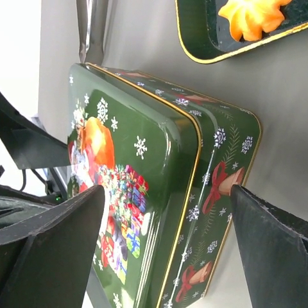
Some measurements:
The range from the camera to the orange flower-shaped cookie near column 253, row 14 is 0.14 m.
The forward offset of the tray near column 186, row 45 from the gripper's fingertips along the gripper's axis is 0.08 m.
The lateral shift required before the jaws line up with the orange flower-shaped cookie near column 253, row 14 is 0.05 m right.
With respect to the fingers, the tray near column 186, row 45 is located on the right.
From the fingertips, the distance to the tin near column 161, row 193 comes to 0.02 m.
